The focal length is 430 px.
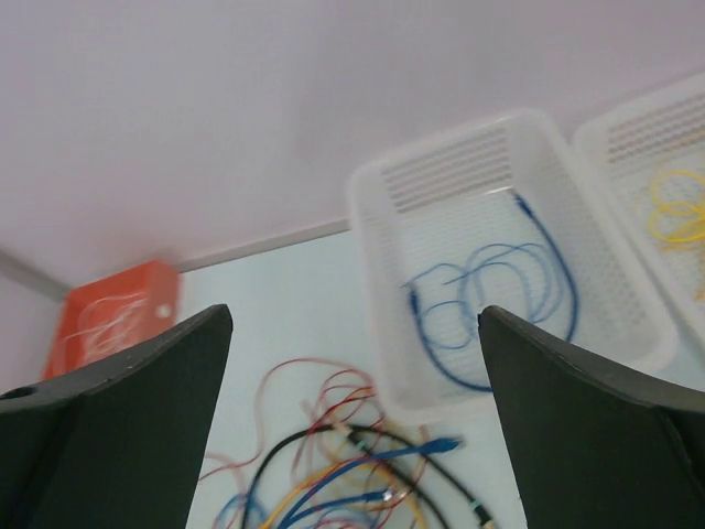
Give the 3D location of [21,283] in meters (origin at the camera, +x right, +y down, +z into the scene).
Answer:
(-0.616, 0.030, 0.780)

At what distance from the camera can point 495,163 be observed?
0.58 m

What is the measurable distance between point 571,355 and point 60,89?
1.952 ft

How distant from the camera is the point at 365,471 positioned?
1.581 feet

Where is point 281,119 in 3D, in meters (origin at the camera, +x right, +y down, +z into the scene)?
(-0.094, -0.183, 0.534)

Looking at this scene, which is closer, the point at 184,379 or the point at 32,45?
the point at 184,379

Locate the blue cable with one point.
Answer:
(572,294)

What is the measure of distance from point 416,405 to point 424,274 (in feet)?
0.63

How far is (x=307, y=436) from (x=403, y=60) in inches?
17.94

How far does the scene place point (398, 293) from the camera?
54.6cm

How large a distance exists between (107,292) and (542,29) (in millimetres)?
771

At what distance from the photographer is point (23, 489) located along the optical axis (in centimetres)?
6.1

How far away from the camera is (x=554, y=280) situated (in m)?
0.51

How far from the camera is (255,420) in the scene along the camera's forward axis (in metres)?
0.57

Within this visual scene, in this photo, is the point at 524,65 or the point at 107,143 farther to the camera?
the point at 107,143

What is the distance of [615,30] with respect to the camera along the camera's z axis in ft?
1.50

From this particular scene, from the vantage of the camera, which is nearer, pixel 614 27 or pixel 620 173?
pixel 614 27

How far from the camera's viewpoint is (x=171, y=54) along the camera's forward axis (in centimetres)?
45.9
